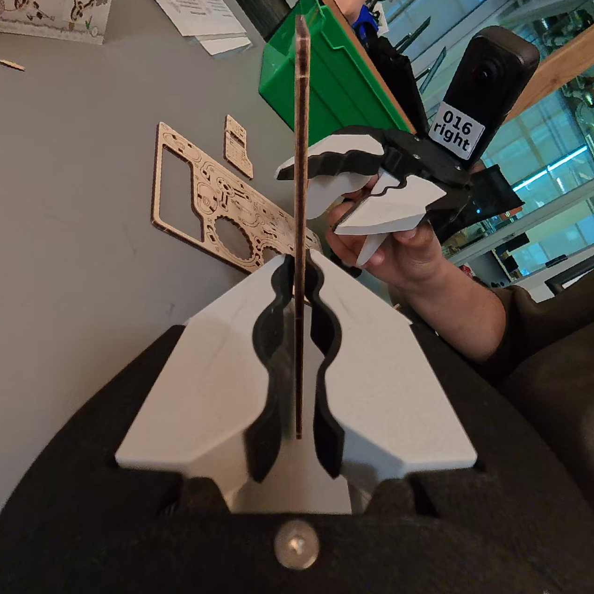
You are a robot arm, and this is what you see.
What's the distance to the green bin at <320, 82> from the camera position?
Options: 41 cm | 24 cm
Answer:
41 cm
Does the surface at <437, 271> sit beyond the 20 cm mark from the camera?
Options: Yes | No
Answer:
Yes
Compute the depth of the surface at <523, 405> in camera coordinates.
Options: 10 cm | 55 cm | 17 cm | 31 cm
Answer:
31 cm
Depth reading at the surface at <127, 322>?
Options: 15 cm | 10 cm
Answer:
15 cm
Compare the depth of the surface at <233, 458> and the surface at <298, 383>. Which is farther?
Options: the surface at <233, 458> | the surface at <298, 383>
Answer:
the surface at <298, 383>
